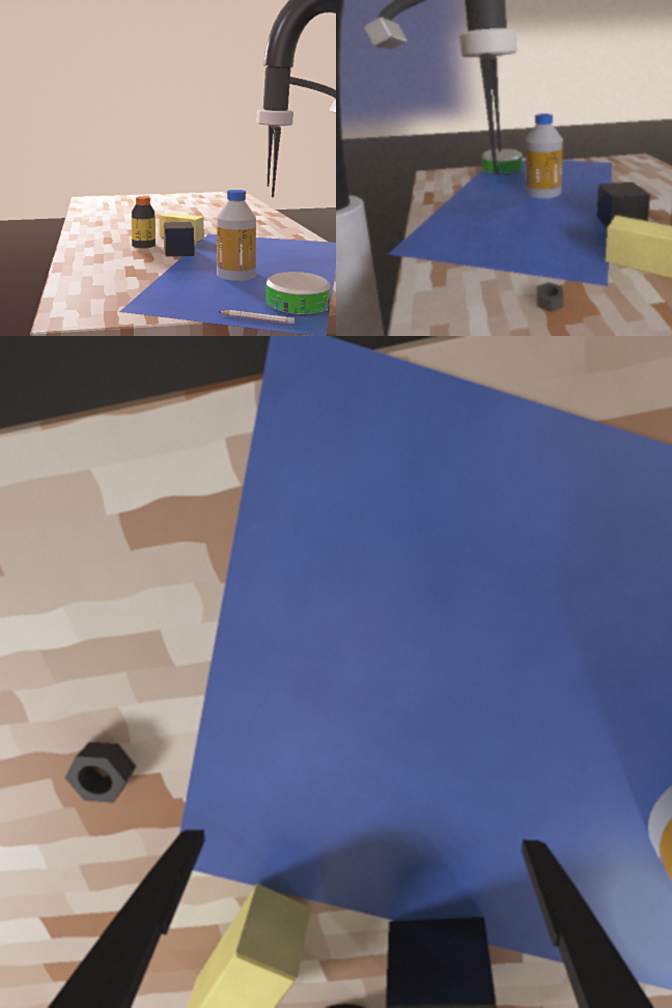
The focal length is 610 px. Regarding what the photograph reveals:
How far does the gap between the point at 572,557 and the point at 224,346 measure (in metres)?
0.91

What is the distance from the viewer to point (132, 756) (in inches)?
12.18

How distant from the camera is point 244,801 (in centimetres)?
31.4

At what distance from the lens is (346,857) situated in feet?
1.06

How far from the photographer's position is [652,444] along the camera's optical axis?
22.2 centimetres

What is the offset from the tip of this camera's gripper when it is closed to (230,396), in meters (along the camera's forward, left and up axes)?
(0.055, 0.048, 0.152)

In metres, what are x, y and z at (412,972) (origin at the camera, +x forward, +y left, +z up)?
(0.306, -0.038, -0.151)

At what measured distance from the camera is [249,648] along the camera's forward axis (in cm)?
27.7

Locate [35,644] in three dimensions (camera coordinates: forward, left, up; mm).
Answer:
(288, 136, 12)

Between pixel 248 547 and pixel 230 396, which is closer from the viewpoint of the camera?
pixel 230 396

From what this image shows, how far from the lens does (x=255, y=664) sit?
28.0 cm

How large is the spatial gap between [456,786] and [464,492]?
140mm

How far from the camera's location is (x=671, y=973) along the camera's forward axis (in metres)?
0.34

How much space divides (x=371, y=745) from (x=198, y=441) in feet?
0.50

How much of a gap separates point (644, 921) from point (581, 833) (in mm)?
72

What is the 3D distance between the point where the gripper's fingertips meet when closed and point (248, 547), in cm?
13.5

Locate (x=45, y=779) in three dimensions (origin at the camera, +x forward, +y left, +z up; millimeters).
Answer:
(321, 147, -54)

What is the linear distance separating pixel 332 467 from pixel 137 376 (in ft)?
3.02

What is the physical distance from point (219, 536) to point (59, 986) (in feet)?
1.01

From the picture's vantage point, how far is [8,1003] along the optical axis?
1.318 ft

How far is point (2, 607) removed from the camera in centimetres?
28.2
